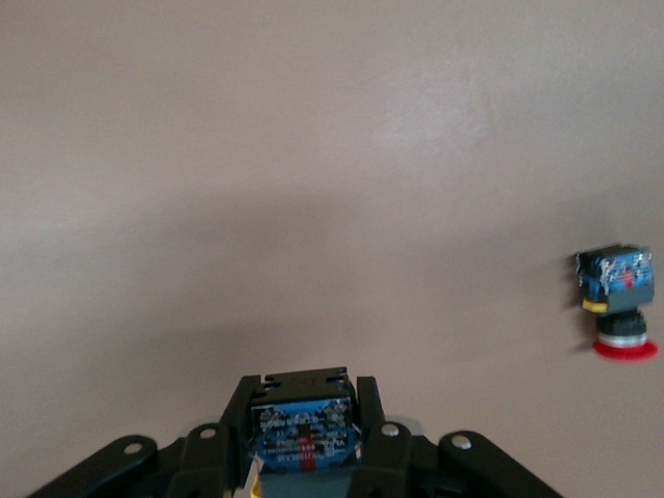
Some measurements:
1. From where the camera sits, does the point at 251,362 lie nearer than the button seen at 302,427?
No
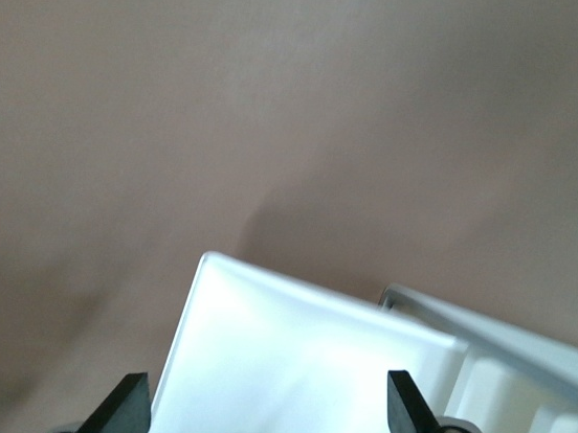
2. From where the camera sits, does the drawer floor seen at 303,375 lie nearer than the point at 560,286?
Yes
